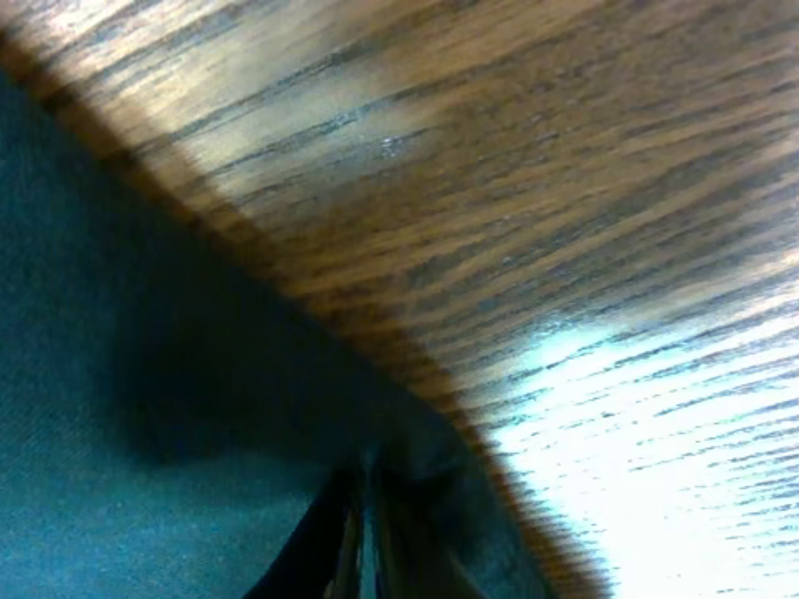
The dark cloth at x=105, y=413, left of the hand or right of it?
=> left
